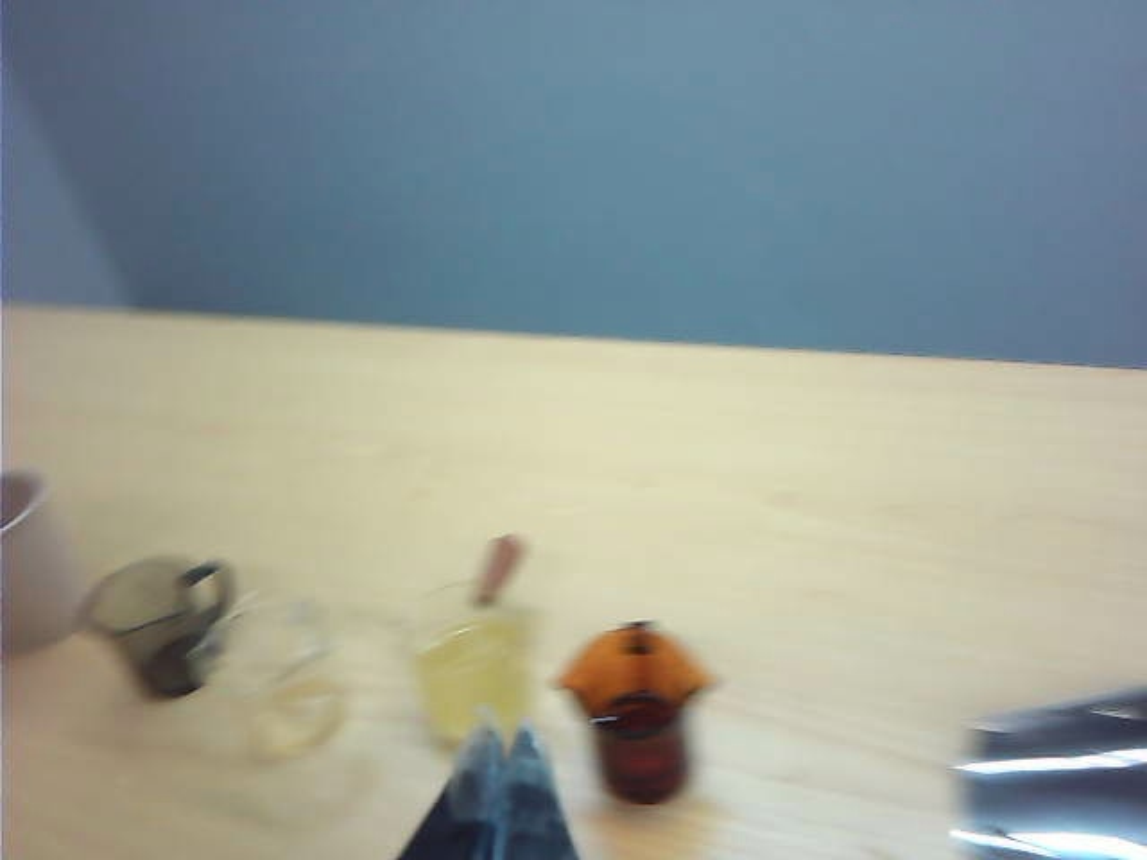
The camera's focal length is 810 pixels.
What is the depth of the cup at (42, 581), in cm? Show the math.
Real span ≈ 10.6 cm
Opposite edges: (40, 474), (44, 643)
Span in pixels = sqrt((44 - 40)^2 + (643 - 474)^2) = 169 px
Distance = focal length * real span / span in pixels = 810 * 10.6 / 169 = 50.8 cm
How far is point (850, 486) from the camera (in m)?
0.550
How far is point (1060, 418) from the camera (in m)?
0.585
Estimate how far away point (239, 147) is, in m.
1.855
